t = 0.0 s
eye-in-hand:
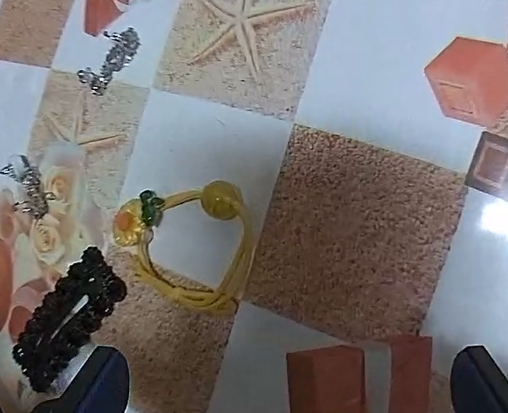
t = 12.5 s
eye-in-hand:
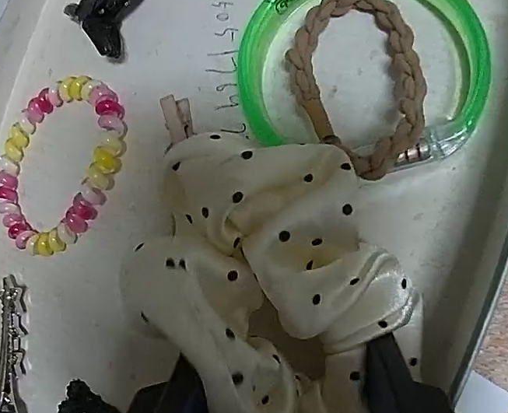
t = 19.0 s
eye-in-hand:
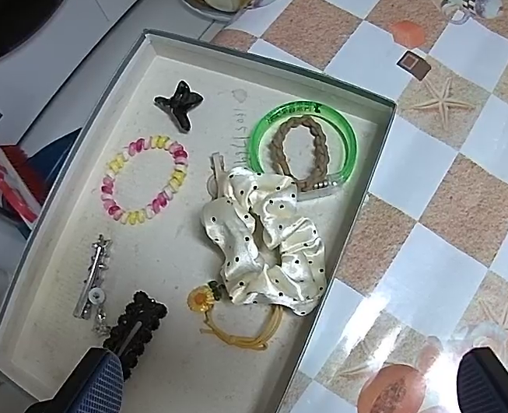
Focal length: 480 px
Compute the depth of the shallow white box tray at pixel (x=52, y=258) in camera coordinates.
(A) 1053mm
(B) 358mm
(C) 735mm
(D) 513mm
(B)
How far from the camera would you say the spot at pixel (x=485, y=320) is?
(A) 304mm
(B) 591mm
(A)
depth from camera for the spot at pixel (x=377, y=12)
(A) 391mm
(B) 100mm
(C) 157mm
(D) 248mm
(A)
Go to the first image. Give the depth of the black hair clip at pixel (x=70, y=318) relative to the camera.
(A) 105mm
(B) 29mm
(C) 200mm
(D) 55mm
(C)
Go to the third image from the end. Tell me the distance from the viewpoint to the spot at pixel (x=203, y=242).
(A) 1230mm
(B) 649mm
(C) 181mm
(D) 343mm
(C)
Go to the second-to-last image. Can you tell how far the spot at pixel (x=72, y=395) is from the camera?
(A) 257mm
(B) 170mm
(B)
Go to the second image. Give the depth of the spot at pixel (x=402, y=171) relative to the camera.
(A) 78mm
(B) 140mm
(B)
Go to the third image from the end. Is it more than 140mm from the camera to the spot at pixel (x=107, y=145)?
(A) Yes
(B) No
(A)
